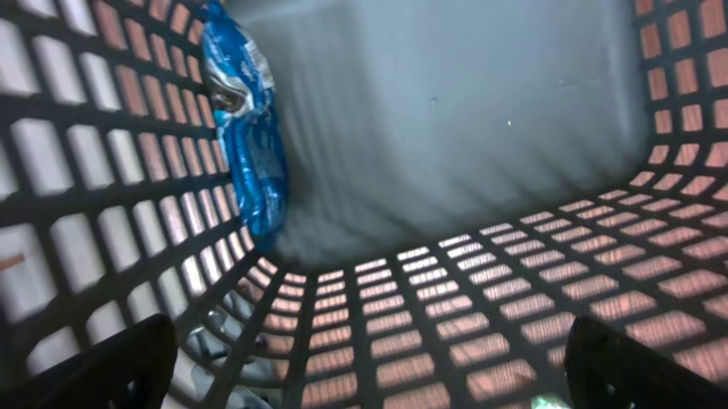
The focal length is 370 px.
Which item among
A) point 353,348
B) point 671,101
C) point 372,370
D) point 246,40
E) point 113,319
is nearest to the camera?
point 113,319

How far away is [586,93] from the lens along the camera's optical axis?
0.321 m

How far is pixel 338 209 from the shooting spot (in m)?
0.320

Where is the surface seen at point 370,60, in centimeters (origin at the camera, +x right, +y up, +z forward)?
(0.4, 12.1, 30.8)

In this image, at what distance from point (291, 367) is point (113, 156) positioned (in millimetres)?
135

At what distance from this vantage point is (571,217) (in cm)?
29.1

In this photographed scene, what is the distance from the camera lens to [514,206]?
327 millimetres

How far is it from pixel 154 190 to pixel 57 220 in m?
0.061

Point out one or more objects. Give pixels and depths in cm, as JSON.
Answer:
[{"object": "blue packet", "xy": [245, 136], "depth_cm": 27.5}]

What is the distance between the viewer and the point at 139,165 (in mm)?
180

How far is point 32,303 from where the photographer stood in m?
0.113

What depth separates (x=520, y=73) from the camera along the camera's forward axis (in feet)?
1.036

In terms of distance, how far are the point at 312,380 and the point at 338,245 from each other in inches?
5.83

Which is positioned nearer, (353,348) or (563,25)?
(353,348)

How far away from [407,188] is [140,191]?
0.205m

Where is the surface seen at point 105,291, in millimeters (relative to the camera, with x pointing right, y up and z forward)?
(-100, -33, 140)

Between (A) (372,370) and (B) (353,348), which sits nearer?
(A) (372,370)

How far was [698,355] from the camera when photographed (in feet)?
0.464
